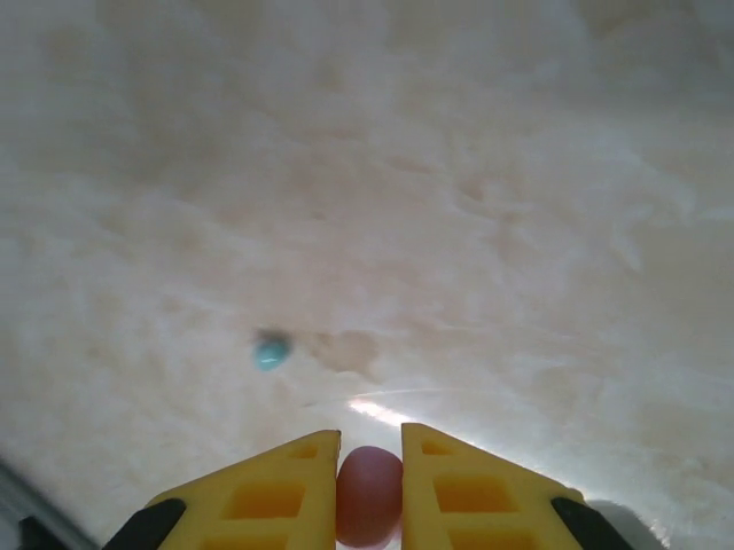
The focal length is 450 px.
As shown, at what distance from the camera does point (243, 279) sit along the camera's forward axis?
0.927ft

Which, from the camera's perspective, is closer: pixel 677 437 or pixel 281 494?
pixel 281 494

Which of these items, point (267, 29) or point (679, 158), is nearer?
point (679, 158)

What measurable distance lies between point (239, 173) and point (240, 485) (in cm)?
23.2

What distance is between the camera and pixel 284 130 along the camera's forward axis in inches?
9.91

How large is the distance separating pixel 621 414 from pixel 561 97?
133 mm

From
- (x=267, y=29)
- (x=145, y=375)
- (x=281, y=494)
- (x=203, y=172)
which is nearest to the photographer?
(x=281, y=494)

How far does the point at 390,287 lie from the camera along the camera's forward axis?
0.232 meters

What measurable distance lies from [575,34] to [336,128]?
116mm

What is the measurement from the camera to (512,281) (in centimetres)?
20.1

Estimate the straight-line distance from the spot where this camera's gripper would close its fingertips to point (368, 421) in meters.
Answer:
0.162

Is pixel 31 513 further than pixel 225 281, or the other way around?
pixel 31 513

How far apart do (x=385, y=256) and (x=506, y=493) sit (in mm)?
169

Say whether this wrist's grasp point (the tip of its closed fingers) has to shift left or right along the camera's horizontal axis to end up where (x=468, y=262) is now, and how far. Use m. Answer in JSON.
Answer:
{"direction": "right", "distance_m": 0.046}

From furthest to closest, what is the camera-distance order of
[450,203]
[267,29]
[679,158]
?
[267,29]
[450,203]
[679,158]

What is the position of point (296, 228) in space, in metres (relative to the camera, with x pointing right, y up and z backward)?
(-0.040, 0.029, -0.257)

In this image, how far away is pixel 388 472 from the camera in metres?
0.085

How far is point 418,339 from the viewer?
0.749 ft

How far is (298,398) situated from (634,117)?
22.1 centimetres

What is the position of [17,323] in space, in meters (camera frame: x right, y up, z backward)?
(-0.348, -0.044, -0.444)

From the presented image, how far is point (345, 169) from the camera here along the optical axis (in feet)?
0.774

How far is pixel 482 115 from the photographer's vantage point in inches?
7.80

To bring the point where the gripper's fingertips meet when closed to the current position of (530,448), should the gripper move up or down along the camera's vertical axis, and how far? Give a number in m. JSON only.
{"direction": "down", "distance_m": 0.043}

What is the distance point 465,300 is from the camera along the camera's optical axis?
213mm

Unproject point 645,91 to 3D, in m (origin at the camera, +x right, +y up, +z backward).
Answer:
(0.104, 0.071, -0.168)

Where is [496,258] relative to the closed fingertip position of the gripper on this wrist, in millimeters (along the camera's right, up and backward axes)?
(57, 45, -110)

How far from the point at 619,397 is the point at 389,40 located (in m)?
0.191
